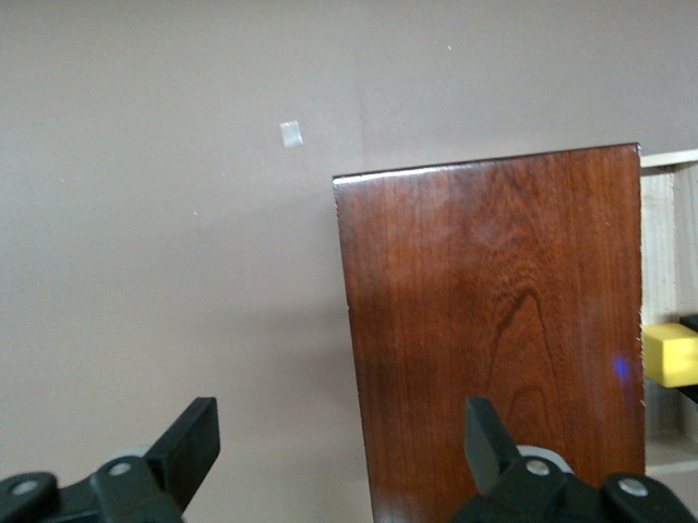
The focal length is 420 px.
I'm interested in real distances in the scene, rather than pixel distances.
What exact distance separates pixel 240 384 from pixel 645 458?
477mm

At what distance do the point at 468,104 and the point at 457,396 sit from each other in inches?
14.52

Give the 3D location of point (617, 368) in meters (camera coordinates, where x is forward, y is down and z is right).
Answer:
(0.372, 0.091, 0.235)

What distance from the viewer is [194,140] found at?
0.552 m

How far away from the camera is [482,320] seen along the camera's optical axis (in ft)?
1.202

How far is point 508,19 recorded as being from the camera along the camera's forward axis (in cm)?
52.6

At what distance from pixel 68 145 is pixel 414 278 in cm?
50.1

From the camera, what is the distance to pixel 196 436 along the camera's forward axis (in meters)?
0.134

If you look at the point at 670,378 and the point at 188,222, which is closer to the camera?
the point at 670,378

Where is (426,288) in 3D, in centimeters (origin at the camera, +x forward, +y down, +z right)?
(36.3, 1.9, 6.4)

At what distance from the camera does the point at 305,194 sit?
56.0 cm

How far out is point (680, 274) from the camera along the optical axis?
0.449 metres

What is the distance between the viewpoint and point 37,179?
1.843ft

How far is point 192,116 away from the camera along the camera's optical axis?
548 millimetres

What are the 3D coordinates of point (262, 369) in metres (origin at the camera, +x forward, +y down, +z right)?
(0.594, 0.146, -0.127)

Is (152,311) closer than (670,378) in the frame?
No

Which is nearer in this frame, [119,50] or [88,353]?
[119,50]

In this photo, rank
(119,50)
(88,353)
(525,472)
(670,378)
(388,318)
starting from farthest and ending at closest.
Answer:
(88,353), (119,50), (670,378), (388,318), (525,472)

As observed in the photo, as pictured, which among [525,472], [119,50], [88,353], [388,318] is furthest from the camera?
[88,353]

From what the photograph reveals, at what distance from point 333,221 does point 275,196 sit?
3.28 inches

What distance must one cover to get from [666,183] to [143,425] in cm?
72.7

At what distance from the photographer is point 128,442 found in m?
0.612

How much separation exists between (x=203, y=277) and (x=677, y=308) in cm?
57.0
